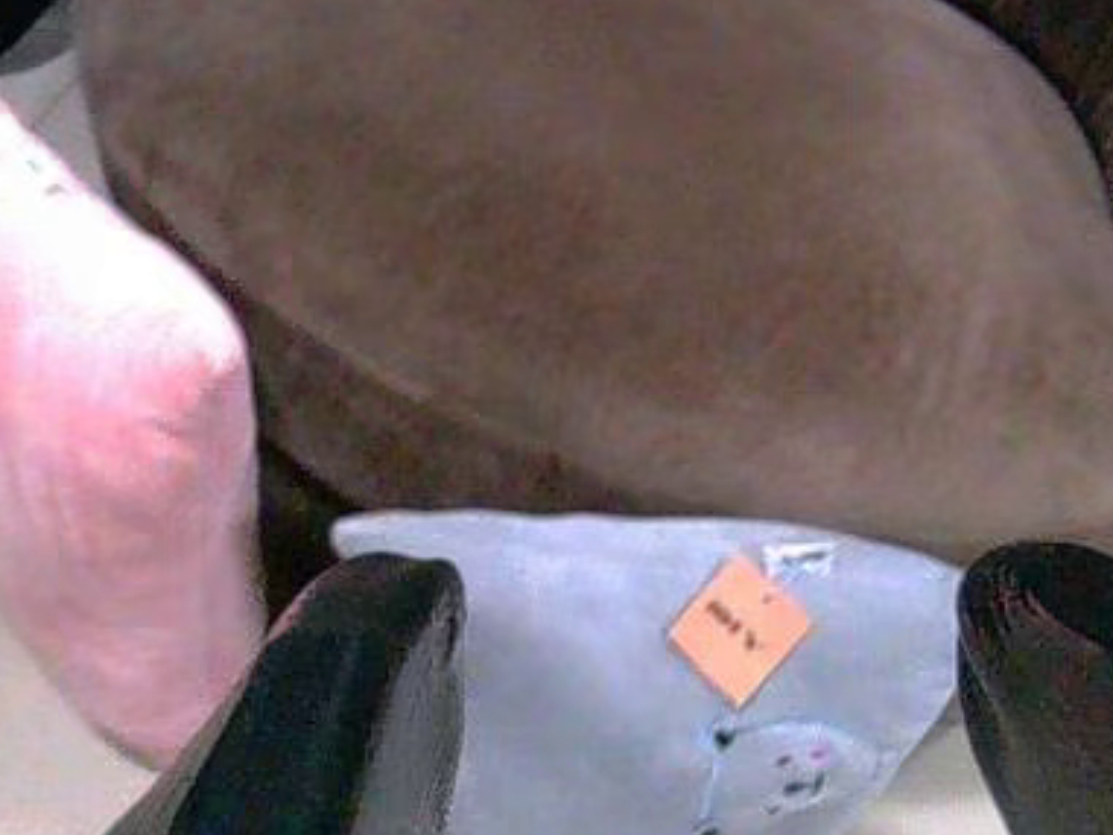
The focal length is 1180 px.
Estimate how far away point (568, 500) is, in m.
0.600
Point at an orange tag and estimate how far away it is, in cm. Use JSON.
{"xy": [740, 632], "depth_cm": 50.0}
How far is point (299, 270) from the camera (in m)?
0.610
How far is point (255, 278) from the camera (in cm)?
61.8
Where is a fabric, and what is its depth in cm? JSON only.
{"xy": [89, 369], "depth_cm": 57.4}
